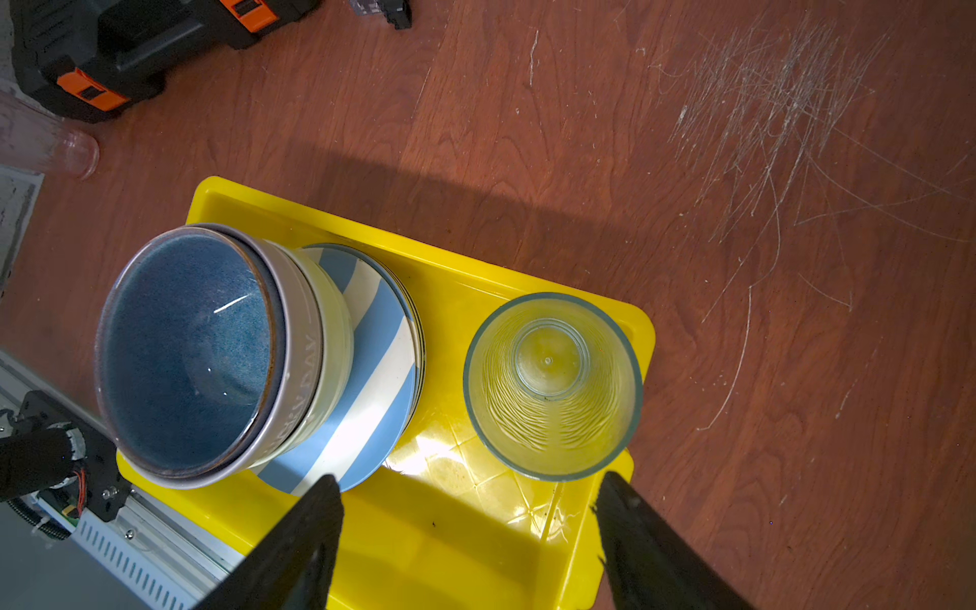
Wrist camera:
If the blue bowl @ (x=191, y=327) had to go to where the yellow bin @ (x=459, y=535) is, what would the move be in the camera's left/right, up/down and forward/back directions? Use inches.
8.0 inches right, 7.0 inches down and 1.7 inches forward

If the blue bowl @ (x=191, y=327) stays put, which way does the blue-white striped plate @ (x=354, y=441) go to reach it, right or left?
left

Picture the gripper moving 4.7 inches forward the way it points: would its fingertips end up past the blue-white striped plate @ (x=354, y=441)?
nope

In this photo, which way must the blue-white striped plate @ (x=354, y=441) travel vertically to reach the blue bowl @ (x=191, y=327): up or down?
up

